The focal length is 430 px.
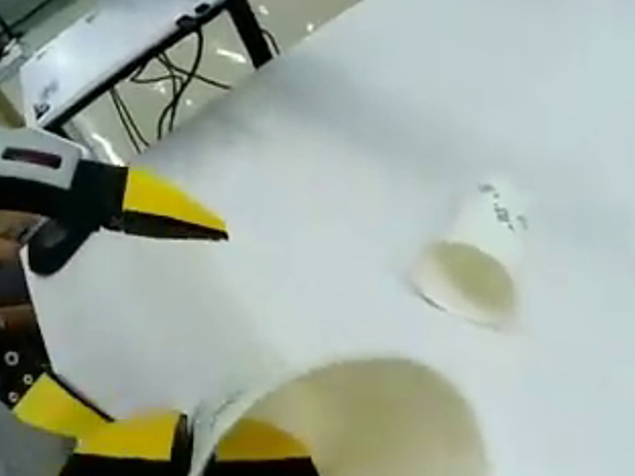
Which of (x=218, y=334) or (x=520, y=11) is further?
(x=520, y=11)

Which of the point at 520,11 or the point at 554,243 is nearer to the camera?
the point at 554,243

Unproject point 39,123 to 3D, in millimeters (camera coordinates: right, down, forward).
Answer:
(-272, -115, 350)

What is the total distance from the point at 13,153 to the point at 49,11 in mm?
5869

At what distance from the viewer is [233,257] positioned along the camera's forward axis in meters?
0.372

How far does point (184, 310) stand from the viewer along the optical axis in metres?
0.346

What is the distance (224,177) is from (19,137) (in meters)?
0.302

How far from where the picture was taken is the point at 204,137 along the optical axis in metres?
0.504

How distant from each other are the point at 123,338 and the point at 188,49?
252.7cm

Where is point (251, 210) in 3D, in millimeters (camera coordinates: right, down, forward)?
(-63, -26, 403)

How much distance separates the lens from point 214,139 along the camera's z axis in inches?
19.49

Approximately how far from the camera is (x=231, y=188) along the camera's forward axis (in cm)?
43.1

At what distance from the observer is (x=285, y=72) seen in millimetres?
556

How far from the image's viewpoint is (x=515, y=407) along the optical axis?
0.242 m

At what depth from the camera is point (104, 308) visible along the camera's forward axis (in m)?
0.366

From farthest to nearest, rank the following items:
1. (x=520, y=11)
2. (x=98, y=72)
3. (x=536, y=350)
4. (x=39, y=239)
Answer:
(x=520, y=11), (x=39, y=239), (x=98, y=72), (x=536, y=350)

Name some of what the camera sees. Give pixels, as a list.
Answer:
- held cup (381,468)

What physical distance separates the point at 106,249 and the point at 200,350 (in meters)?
0.185
